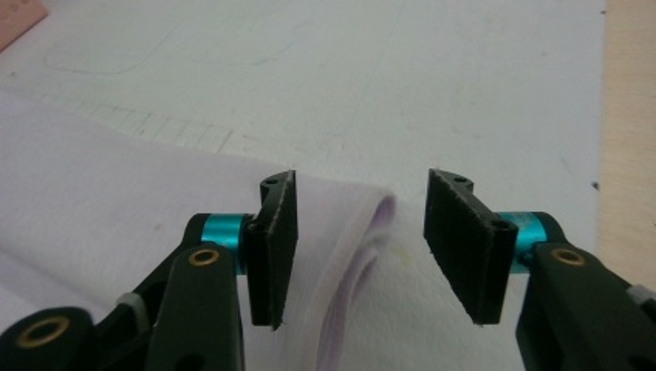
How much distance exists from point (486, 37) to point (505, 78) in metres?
0.037

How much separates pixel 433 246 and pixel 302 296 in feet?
0.198

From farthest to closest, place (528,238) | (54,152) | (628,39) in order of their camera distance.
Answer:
(54,152) > (628,39) > (528,238)

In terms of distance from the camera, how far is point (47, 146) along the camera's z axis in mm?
254

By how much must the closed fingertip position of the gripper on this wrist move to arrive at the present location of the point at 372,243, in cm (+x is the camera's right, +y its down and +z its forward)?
(1.2, 2.0, 4.3)

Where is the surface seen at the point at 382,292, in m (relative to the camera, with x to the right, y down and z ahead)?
(0.024, 0.046, 0.143)

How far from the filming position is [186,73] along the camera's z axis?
26.3 centimetres

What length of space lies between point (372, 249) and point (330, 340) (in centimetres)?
4.5

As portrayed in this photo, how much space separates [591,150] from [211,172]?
0.651 ft

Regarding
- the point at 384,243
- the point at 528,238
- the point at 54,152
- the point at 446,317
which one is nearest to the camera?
the point at 528,238

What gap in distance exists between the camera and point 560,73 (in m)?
0.183

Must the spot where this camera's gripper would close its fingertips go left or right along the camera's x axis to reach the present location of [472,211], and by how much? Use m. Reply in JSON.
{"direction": "right", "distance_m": 0.025}

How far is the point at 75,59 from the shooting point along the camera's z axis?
0.319 m

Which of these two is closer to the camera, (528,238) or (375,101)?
(528,238)

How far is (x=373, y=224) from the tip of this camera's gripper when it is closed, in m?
0.051

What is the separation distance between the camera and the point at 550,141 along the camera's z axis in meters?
0.163

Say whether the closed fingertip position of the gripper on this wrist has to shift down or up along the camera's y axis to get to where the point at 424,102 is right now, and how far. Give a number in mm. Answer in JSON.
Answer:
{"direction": "up", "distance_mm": 54}

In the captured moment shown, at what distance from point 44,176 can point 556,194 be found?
0.313 meters

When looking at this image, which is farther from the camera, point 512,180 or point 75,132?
point 75,132

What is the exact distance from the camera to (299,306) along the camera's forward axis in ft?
0.426

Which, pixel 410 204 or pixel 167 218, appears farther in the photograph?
pixel 167 218

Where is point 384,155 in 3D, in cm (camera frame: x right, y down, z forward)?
(3.0, -1.6, 18.0)

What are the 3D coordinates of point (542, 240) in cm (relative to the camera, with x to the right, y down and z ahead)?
(4.8, 1.2, 7.5)

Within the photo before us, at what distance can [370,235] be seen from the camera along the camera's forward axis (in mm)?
157

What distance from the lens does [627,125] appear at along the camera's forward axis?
17.7 cm

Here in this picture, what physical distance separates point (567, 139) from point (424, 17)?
12.9 centimetres

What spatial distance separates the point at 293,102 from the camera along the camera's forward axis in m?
0.217
